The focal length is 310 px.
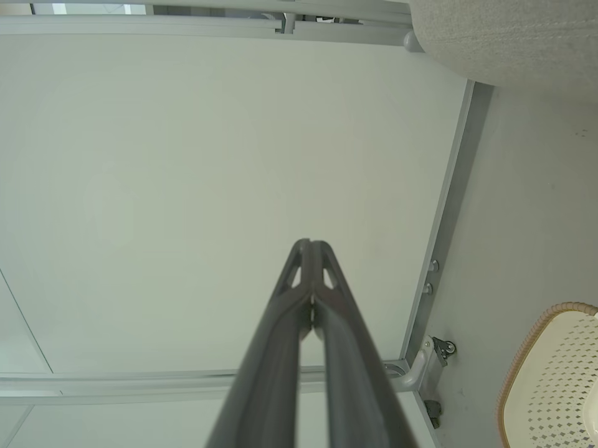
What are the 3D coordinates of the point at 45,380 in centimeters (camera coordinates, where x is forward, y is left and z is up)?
(84.7, 73.0, -45.1)

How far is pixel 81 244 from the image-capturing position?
68.7 centimetres

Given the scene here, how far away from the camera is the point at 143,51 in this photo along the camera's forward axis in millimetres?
534

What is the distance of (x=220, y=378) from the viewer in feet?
2.818

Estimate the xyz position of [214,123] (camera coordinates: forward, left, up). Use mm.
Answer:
(594, 164, 196)

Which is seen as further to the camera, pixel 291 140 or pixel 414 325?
pixel 414 325

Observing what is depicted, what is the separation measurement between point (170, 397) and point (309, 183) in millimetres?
689

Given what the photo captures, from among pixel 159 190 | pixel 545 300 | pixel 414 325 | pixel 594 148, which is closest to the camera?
pixel 594 148

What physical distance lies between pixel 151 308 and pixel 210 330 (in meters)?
0.170

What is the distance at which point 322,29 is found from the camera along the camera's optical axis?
0.567m

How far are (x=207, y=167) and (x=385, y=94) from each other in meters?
0.393

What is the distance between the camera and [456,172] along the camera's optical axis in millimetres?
718

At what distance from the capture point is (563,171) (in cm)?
47.0

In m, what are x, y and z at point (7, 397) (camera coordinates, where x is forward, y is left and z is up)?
(0.814, 0.820, -0.490)

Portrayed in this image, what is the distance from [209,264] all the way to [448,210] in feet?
1.976

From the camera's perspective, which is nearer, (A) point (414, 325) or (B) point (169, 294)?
(B) point (169, 294)

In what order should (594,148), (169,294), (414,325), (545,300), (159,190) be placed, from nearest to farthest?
1. (594,148)
2. (545,300)
3. (159,190)
4. (169,294)
5. (414,325)

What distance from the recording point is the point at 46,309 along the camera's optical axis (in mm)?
755

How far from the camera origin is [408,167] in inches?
26.82

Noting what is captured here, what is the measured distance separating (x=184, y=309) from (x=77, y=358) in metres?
0.343

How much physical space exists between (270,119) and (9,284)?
0.741 m

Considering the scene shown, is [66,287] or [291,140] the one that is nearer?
[291,140]

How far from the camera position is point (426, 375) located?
0.904 m
